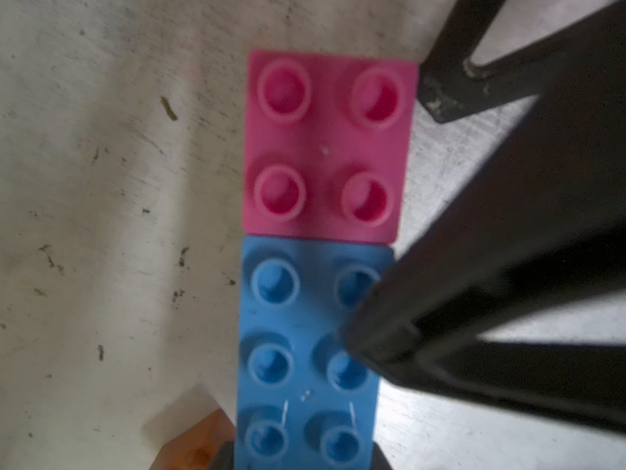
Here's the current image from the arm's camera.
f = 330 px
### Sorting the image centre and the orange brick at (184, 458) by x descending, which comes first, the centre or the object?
the centre

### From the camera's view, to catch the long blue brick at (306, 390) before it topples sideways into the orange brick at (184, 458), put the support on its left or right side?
left

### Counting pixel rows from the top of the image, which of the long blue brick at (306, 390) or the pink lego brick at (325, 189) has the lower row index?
the pink lego brick

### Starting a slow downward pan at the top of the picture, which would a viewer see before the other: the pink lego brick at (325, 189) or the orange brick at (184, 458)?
the pink lego brick

